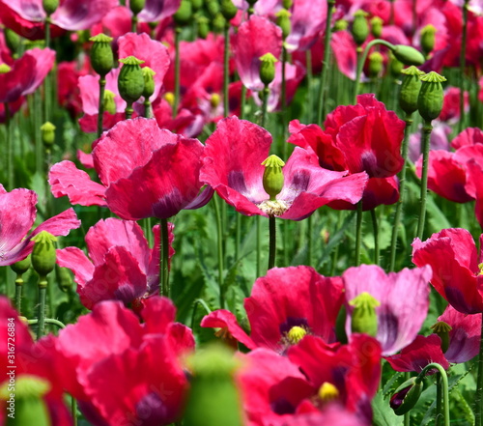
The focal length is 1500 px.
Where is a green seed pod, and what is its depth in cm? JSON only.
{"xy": [431, 96], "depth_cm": 105.3}
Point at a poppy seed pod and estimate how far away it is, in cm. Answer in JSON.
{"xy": [101, 54], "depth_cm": 119.0}
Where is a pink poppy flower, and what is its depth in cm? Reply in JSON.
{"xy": [248, 171], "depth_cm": 102.0}
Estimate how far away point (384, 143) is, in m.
1.032
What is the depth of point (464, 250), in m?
0.998
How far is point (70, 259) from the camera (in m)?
1.026
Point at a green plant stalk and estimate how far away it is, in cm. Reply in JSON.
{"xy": [401, 191], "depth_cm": 113.1}
